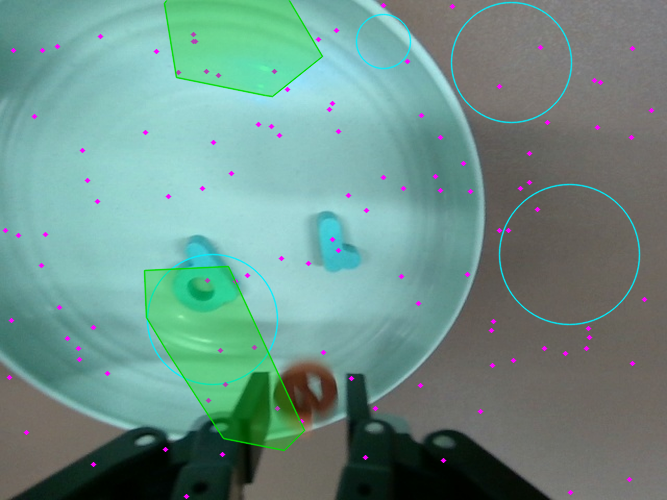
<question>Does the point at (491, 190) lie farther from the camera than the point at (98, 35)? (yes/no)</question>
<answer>yes</answer>
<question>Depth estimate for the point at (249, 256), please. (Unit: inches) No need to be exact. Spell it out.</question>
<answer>seven inches</answer>
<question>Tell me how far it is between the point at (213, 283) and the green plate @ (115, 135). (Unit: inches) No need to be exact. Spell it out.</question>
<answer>three inches</answer>
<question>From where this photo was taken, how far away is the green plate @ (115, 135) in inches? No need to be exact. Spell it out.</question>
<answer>six inches</answer>
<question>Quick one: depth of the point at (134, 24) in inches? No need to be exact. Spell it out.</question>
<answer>five inches</answer>
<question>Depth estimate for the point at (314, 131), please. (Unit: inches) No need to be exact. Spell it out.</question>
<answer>six inches</answer>
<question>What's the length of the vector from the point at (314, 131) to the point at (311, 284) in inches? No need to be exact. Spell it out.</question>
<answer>three inches</answer>
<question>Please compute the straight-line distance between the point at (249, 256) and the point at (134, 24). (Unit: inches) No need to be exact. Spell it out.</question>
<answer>four inches</answer>
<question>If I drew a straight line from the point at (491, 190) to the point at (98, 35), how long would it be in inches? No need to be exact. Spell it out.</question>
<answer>six inches</answer>
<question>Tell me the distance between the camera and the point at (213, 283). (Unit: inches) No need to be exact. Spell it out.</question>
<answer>seven inches</answer>
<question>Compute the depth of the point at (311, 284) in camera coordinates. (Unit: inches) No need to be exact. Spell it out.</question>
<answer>seven inches</answer>
